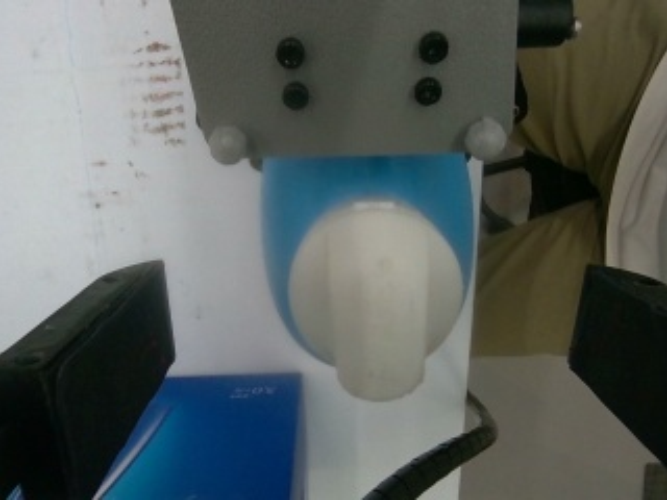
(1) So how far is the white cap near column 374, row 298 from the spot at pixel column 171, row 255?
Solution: About 30.6 cm.
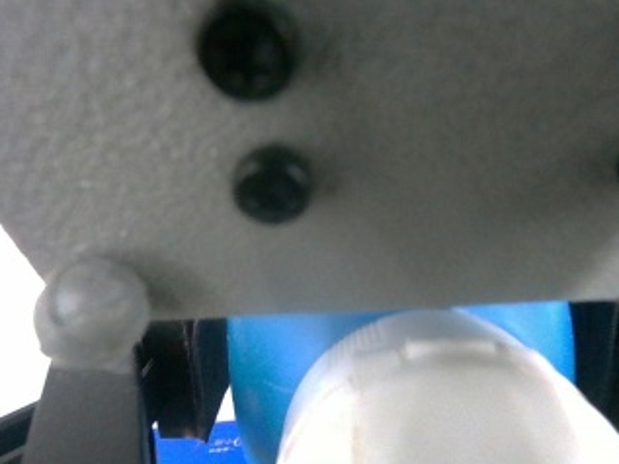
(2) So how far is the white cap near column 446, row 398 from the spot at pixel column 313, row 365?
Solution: About 2.3 cm.
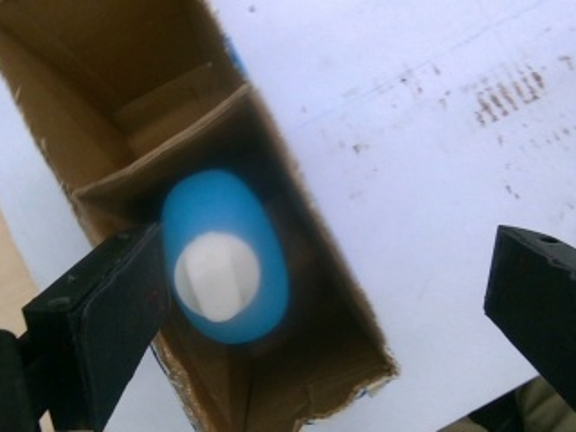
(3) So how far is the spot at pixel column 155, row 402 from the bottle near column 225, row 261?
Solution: About 25.0 cm.
